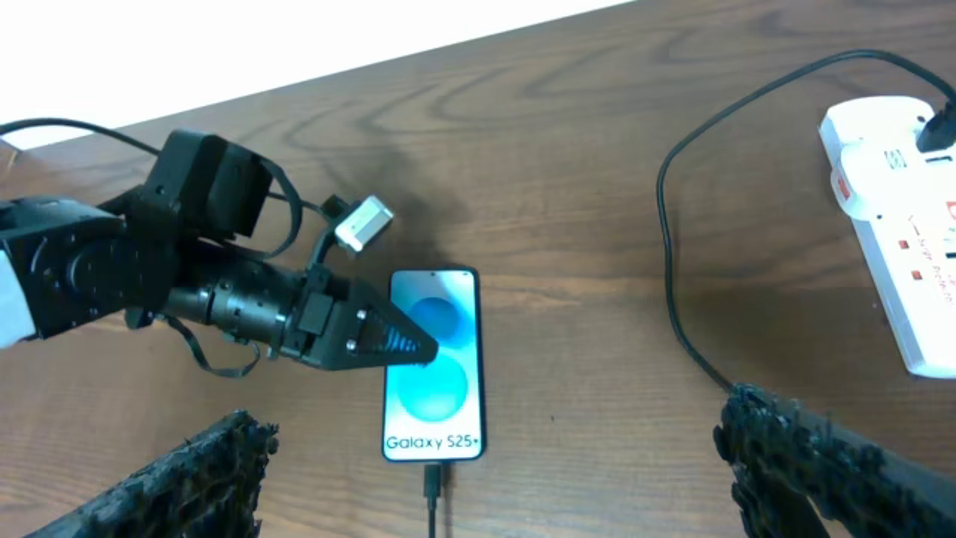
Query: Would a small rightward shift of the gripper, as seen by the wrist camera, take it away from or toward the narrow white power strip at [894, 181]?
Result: toward
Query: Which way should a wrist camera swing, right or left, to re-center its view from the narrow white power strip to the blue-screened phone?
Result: left
